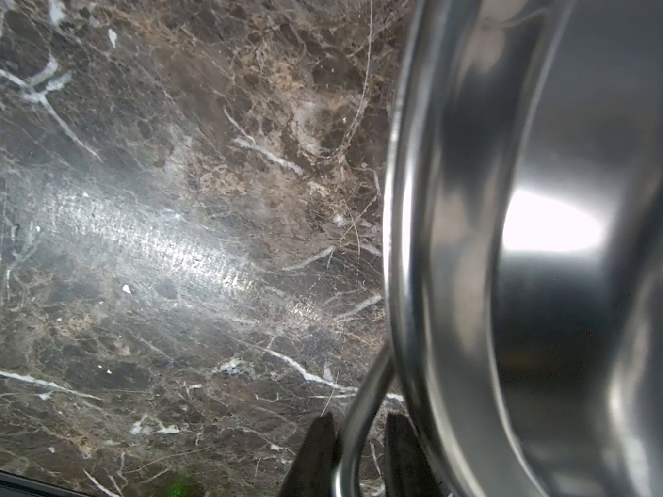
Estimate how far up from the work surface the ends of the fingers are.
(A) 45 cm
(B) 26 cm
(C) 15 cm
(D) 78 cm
C
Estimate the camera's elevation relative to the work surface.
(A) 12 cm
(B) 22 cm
B
